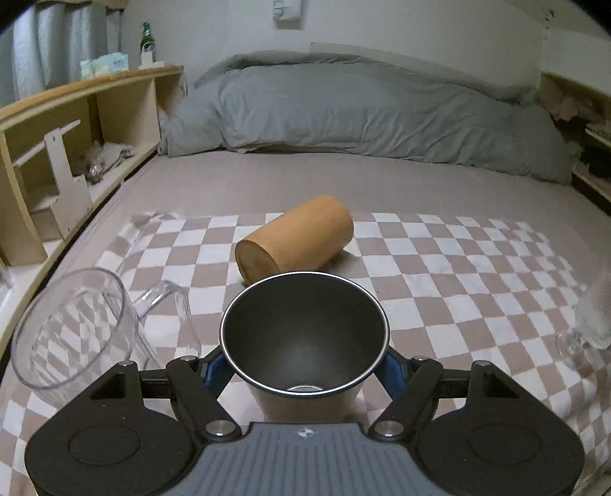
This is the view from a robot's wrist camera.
Query: camera distance: pixel (112, 177) less than pixel (479, 266)? Return JSON.
Result: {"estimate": false}
Query: Find any cup and give the pixel. Return JSON.
Result: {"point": [304, 335]}
Query: So how far away from us is pixel (97, 247) in this picture? Answer in cm. Return JSON.
Result: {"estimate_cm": 41.7}
